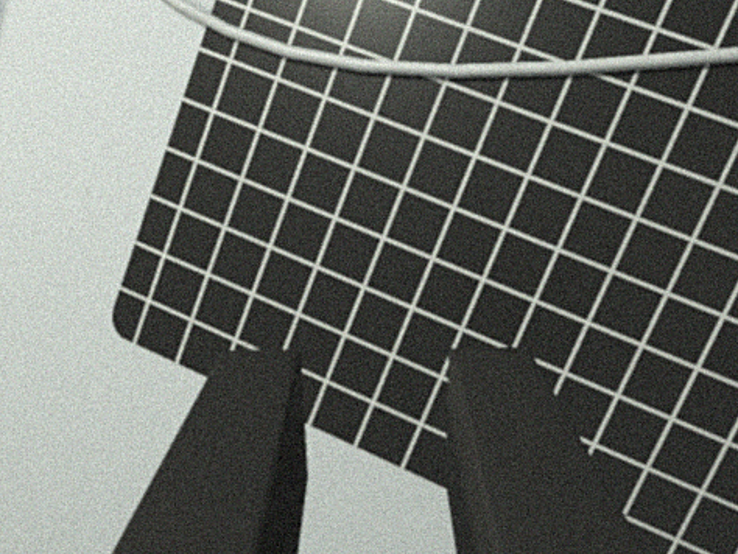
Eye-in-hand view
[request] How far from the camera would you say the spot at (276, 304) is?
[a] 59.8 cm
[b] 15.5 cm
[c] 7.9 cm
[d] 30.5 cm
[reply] d
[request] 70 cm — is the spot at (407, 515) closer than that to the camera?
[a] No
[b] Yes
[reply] b
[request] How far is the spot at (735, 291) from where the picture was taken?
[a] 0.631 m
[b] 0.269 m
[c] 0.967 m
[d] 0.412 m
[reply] b
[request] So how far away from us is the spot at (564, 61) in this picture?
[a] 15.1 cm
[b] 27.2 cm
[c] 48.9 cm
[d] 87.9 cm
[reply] b
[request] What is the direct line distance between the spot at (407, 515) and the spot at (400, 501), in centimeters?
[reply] 0.7 cm
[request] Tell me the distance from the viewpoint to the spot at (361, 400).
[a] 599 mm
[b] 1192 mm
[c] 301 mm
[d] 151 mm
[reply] c
